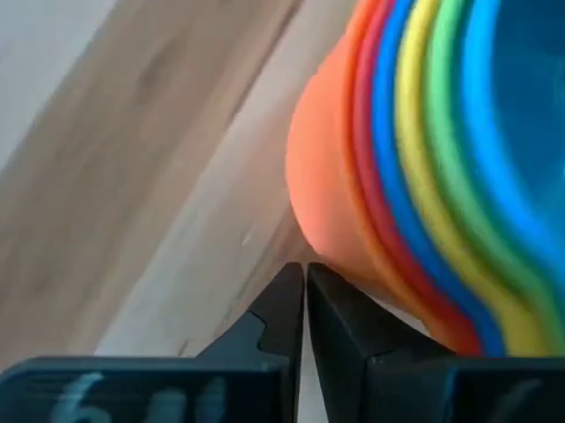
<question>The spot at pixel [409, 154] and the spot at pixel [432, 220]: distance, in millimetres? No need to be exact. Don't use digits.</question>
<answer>Thirteen millimetres</answer>
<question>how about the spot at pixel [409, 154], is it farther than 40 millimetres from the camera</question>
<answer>Yes</answer>
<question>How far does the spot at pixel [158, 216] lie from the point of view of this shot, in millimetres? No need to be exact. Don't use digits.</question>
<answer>One hundred eight millimetres</answer>
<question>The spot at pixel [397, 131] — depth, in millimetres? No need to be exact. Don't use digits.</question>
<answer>Seventy millimetres</answer>
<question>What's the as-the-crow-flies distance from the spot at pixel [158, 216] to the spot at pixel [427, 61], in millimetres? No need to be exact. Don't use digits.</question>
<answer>Seventy-eight millimetres</answer>
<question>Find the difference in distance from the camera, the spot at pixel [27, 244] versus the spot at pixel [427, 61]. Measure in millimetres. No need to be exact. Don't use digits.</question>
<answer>Thirty-two millimetres</answer>
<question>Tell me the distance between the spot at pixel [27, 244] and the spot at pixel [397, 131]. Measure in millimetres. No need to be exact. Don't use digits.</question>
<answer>Ninety-six millimetres</answer>
